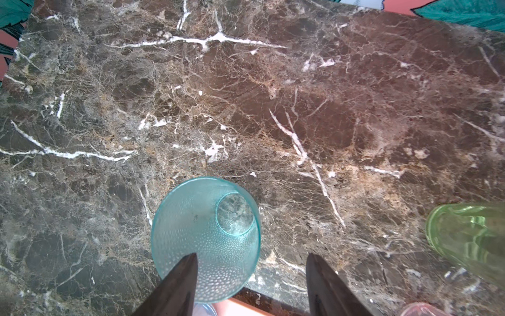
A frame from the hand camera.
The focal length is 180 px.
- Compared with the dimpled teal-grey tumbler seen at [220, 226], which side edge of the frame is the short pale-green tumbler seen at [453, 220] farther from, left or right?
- left
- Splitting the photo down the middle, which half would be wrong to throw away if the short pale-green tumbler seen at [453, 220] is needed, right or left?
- right
